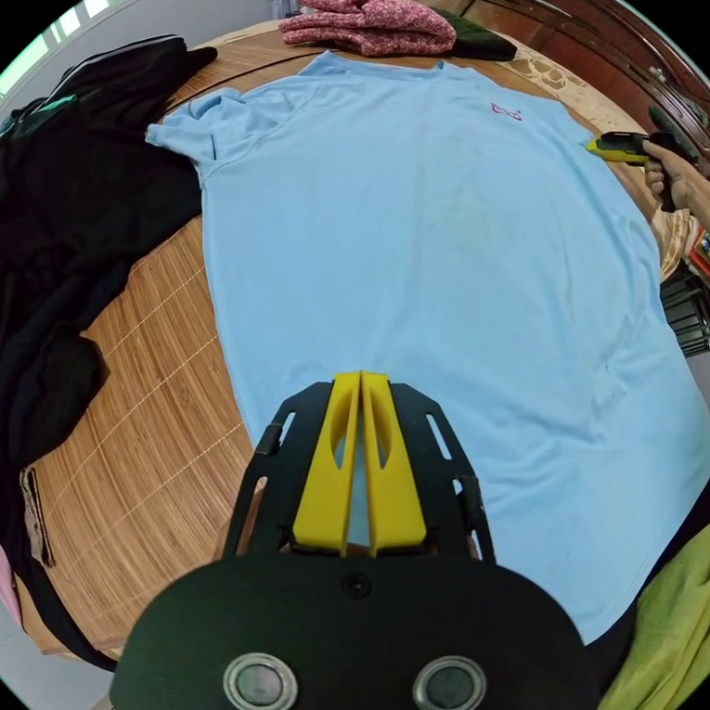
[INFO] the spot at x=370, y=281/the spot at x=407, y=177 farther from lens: the spot at x=407, y=177
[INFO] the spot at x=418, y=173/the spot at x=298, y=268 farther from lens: the spot at x=418, y=173
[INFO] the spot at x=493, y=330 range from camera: 17.7 centimetres
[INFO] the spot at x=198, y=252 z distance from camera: 20.1 centimetres
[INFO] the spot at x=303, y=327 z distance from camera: 17.8 centimetres
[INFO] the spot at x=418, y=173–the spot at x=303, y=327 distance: 19.1 centimetres
